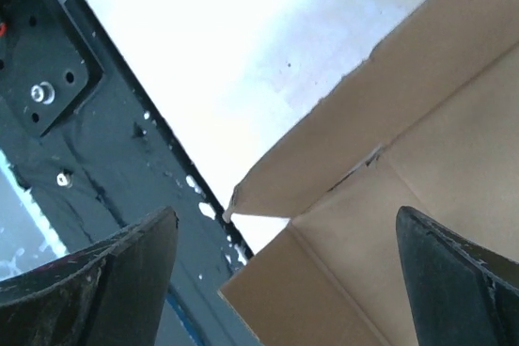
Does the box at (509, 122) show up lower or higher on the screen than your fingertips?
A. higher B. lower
A
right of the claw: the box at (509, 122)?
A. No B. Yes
B
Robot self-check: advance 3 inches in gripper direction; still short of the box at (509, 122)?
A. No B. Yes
A
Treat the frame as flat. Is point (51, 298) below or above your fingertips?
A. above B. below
B
